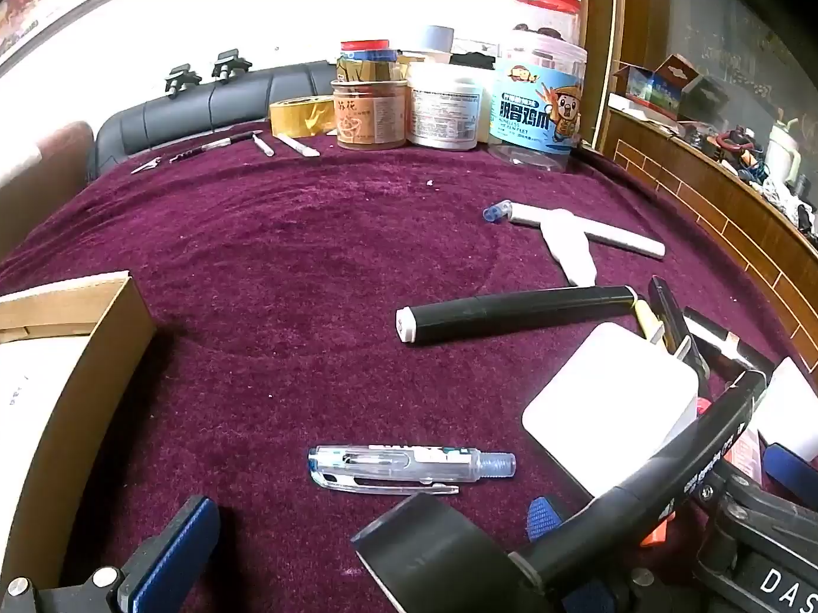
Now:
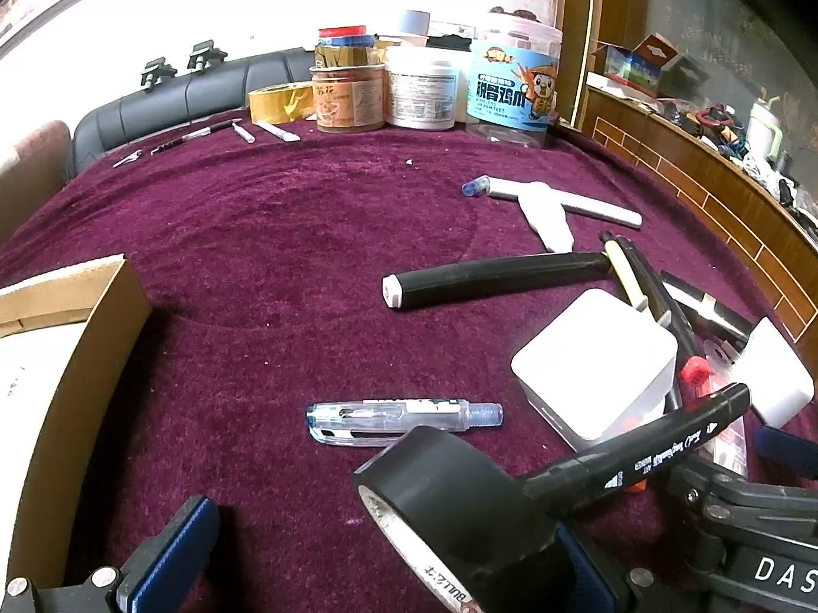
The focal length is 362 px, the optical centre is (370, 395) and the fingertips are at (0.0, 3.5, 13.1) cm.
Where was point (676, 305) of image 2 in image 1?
[692, 339]
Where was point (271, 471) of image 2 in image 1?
[269, 514]
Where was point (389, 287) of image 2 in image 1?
[403, 321]
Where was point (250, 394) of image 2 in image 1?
[251, 429]
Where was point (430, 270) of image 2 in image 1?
[446, 304]
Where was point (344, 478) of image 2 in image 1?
[344, 527]
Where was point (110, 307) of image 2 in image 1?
[112, 325]
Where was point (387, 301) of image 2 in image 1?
[400, 335]
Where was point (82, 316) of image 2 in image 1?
[86, 330]
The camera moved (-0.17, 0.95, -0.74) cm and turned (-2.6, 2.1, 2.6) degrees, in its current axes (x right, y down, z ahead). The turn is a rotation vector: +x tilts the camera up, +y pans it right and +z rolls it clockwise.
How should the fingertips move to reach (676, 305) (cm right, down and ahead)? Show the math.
Same point in image 1: (692, 339)
Lens distortion: too large to triangulate
Estimated depth ≈ 13.6 cm
Right of the camera ≈ 16.2 cm
Down from the camera ≈ -4.8 cm
From the fingertips = (right, down, depth) - fingertips = (16.2, -4.8, 13.6) - (0.0, 3.5, 13.1) = (16.2, -8.3, 0.5) cm
Between the fingers? no
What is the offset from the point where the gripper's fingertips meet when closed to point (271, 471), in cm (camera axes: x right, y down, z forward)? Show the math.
Same point in image 1: (269, 514)
Lens distortion: too large to triangulate
Estimated depth ≈ 12.0 cm
Right of the camera = (x - centre x) * depth / focal length = (271 - 370) * 12.0 / 362 = -3.3 cm
Down from the camera = (y - centre y) * depth / focal length = (471 - 395) * 12.0 / 362 = 2.5 cm
From the fingertips = (right, down, depth) - fingertips = (-3.3, 2.5, 12.0) - (0.0, 3.5, 13.1) = (-3.3, -1.0, -1.1) cm
Between the fingers? maybe
